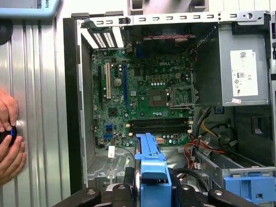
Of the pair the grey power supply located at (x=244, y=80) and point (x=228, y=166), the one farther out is point (x=228, y=166).
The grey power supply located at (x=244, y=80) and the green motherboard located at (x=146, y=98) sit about 21.3 centimeters from each other.
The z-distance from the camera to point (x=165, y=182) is 11.9 centimeters.
